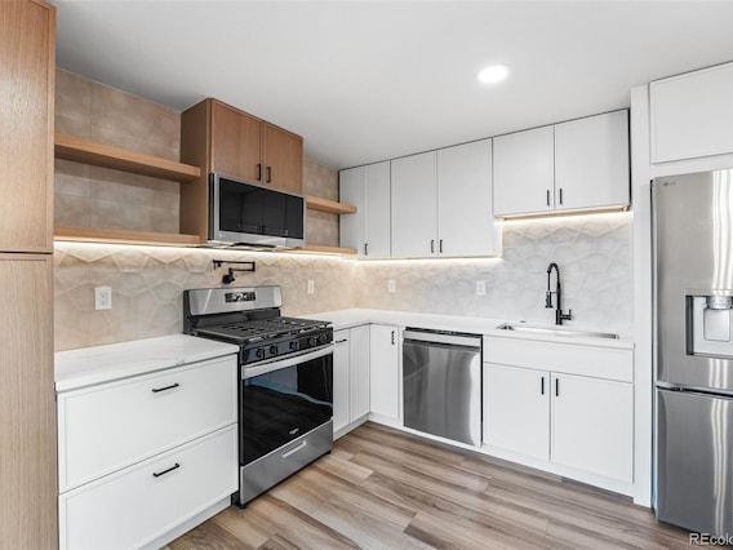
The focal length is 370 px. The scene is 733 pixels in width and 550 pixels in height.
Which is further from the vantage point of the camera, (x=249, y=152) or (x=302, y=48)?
(x=249, y=152)

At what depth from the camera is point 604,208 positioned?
246 cm

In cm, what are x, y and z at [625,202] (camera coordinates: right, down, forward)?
(164, -46, 238)

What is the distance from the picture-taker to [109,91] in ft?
6.71

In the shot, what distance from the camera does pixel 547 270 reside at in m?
2.85

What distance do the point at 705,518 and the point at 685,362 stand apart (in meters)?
0.76

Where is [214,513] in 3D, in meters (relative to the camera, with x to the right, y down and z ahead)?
(-0.82, 1.29, 1.98)

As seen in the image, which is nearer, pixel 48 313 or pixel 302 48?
pixel 48 313

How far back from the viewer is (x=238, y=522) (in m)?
1.93

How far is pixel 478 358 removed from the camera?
259cm

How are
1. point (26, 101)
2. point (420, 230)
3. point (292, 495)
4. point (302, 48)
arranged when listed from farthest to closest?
point (420, 230) → point (292, 495) → point (302, 48) → point (26, 101)

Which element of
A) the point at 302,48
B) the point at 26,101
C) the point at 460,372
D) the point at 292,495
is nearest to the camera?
the point at 26,101

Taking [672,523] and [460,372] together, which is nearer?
[672,523]

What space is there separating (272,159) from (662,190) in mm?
2306

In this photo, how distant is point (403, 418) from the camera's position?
9.69 ft

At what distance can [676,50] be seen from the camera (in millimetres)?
1776

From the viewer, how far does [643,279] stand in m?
2.10

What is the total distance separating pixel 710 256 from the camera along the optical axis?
5.88 ft

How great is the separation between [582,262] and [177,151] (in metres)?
2.92

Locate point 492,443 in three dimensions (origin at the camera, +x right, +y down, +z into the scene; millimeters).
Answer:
(870, 1168, 2577)

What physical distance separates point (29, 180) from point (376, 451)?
8.24 feet

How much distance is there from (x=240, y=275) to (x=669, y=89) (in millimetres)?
2848

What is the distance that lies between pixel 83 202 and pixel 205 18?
1.16m
